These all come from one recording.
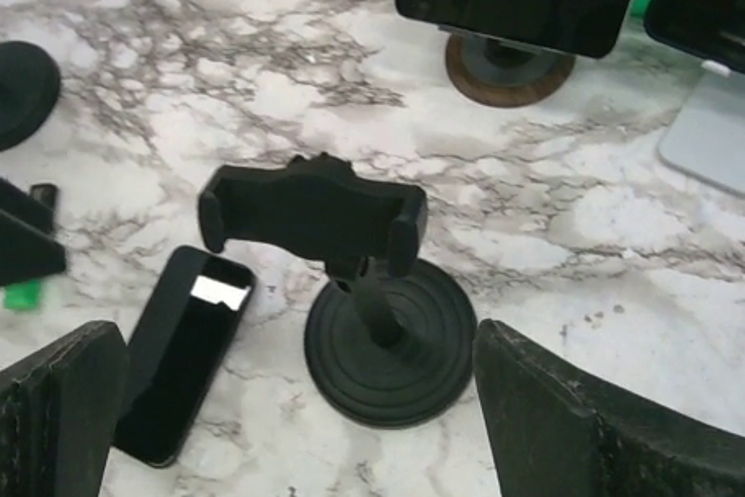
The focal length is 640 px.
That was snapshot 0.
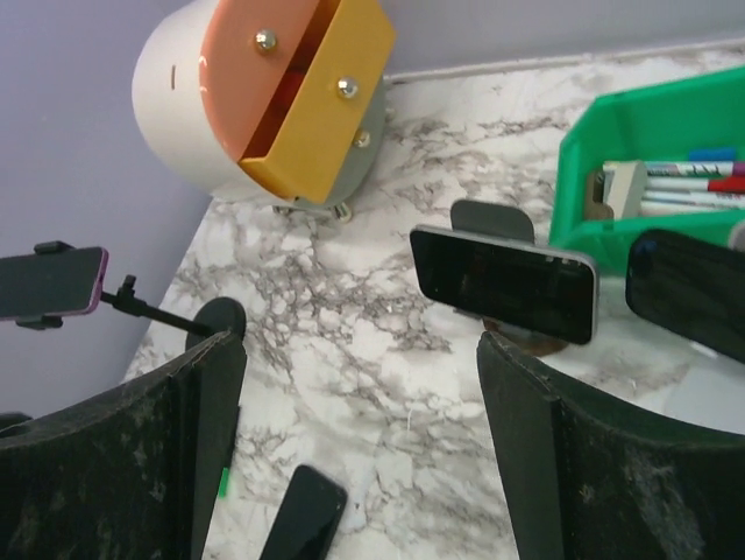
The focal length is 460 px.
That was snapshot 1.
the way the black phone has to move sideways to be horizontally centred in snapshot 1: left.
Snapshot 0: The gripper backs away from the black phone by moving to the right.
